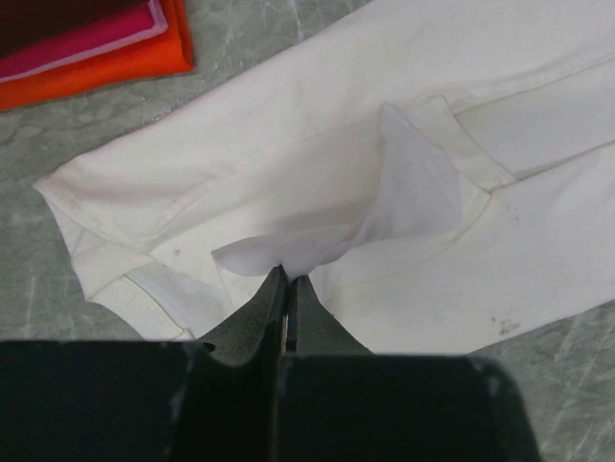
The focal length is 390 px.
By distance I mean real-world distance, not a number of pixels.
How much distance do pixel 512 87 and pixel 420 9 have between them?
8.0 centimetres

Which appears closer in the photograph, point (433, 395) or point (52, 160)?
point (433, 395)

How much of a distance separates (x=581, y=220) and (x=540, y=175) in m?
0.048

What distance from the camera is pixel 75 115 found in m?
0.258

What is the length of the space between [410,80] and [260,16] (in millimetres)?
105

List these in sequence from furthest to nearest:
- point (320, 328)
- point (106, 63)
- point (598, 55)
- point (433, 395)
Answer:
1. point (598, 55)
2. point (106, 63)
3. point (320, 328)
4. point (433, 395)

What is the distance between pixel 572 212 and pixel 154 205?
11.49 inches

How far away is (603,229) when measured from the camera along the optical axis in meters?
0.279

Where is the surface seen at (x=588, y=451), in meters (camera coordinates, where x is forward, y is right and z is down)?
(0.330, 0.242, 0.190)

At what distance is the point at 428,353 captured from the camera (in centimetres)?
29.8

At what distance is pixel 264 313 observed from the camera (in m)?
0.097

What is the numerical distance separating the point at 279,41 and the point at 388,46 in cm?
7.1

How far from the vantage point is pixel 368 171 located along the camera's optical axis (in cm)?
26.8

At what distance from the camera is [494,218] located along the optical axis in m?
0.276

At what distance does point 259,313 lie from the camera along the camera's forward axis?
0.319 ft

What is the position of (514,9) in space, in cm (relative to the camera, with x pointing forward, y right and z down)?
(24.5, 13.2, -14.2)

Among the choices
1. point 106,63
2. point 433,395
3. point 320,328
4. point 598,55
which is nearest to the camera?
point 433,395

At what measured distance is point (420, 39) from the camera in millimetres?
249

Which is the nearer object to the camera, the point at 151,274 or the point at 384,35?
the point at 384,35

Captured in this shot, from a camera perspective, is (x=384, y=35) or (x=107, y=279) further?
(x=107, y=279)

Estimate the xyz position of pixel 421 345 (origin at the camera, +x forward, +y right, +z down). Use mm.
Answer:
(300, 89, 89)

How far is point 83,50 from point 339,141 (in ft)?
0.523

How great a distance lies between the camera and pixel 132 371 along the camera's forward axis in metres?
0.032
